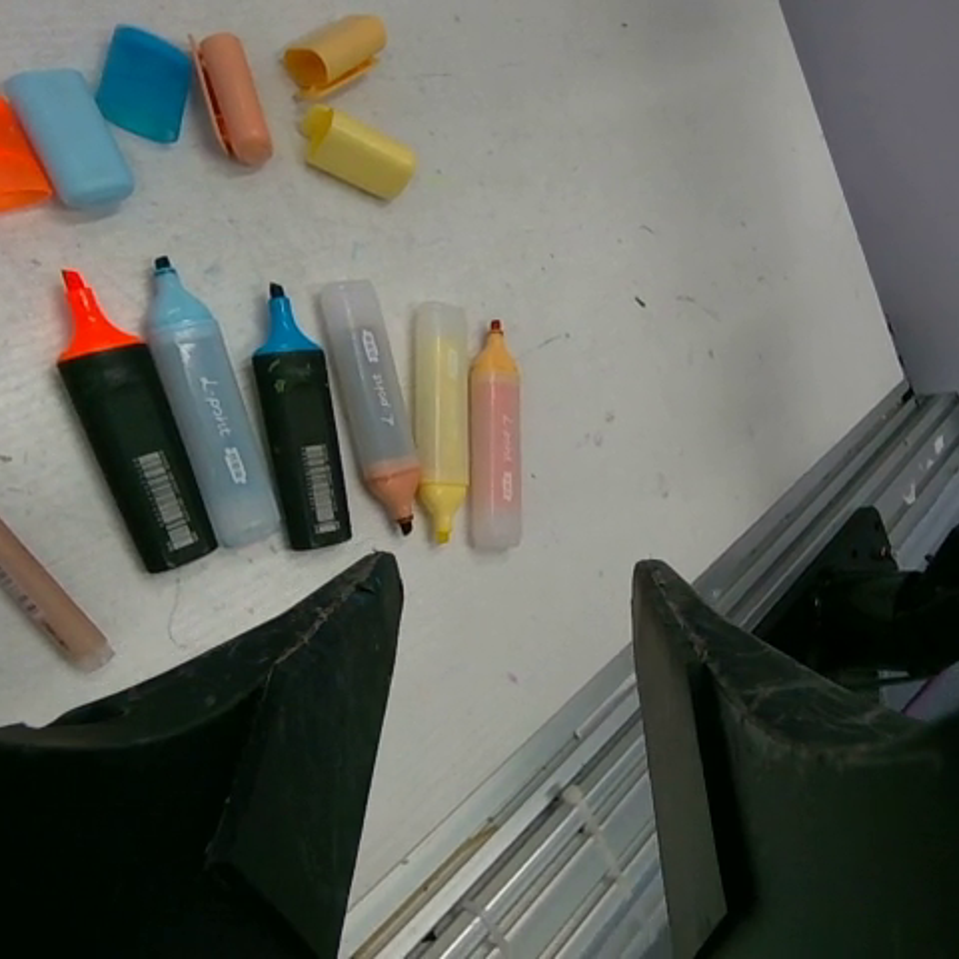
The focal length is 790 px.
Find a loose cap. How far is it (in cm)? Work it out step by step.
Position in the image: (74, 136)
Opposite edges: (38, 154), (104, 120)
Apparent span = sqrt((104 - 38)^2 + (154 - 120)^2) = 74 px
Real span ≈ 2.3 cm
Distance from the camera = focal length * real span / apparent span = 790 * 2.3 / 74 = 24.6 cm
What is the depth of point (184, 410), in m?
0.264
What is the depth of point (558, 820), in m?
0.370
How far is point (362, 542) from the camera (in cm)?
31.5
